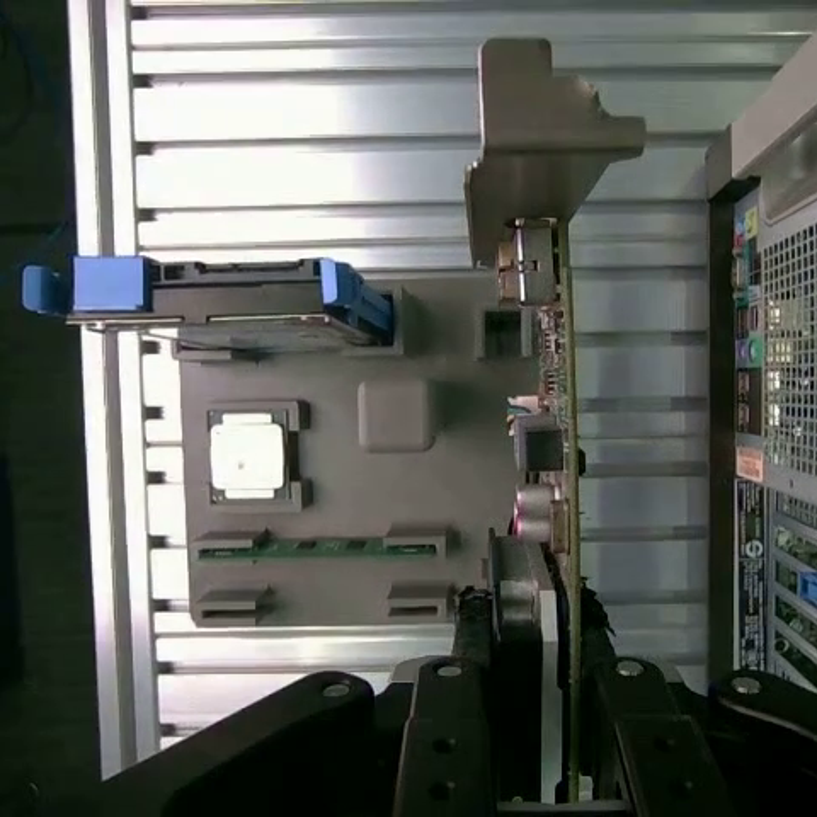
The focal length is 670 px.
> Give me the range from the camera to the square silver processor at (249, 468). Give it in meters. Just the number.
0.388
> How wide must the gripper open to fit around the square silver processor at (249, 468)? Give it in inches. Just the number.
1.7
